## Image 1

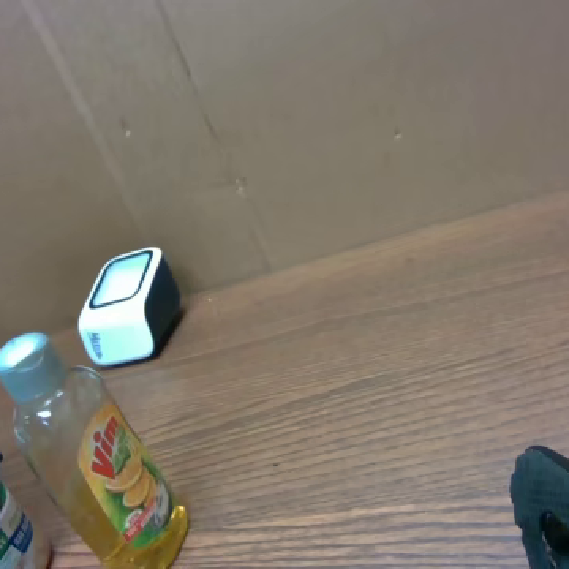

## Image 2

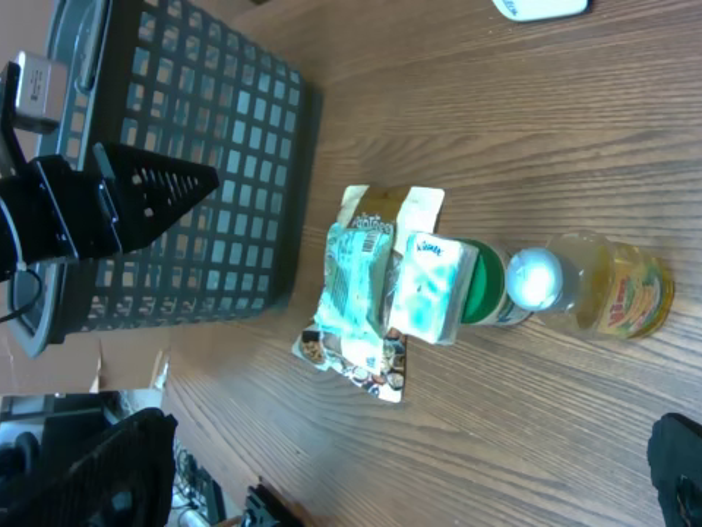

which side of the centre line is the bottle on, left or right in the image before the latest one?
Left
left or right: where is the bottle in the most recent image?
Right
